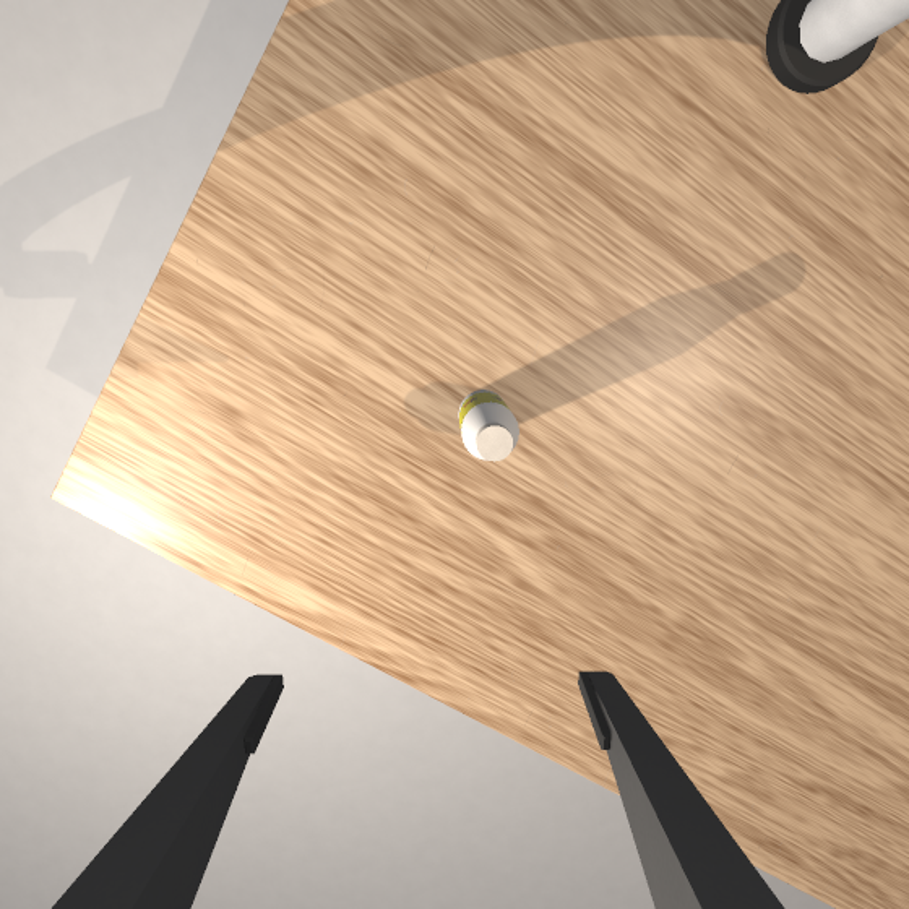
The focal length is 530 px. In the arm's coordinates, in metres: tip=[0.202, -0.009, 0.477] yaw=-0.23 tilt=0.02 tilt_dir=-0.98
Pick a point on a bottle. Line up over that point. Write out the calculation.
Bottle: pixel (487, 426)
Spot straight below the gripper: (438, 404)
Error right in the picture: about 0.040 m
Error up in the picture: about 0.003 m
Picture right, in the arm's axes = (cos(yaw), sin(yaw)) = (cos(-0.23), sin(-0.23)) = (0.974, -0.228)
Picture up, in the arm's axes = (-sin(yaw), cos(yaw)) = (0.228, 0.974)
Move = error right * picture right + error up * picture up = 0.040 * (0.974, -0.228) + 0.003 * (0.228, 0.974) = (0.040, -0.006) m
Target = tip + move = (0.202, -0.009) + (0.040, -0.006) = (0.242, -0.015) m
Length of the move = sqrt(0.040^2 + (-0.006)^2) = 0.040 m
Already lined up (within 0.02 m)? 0.040 >= 0.02, so no
